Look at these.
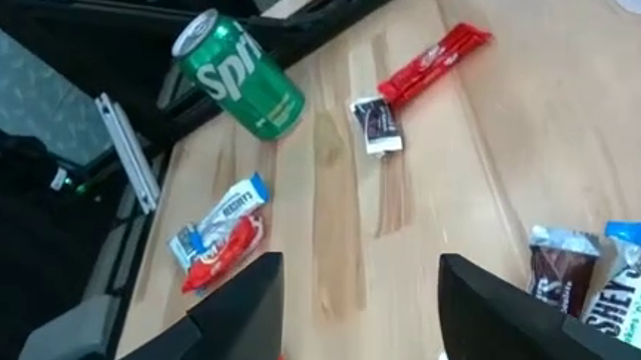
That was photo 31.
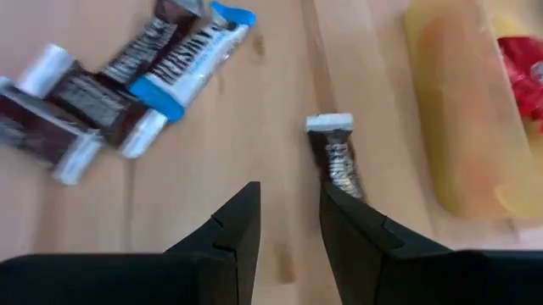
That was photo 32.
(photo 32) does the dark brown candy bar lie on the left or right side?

Left

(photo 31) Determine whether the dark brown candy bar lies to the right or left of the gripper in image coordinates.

Right

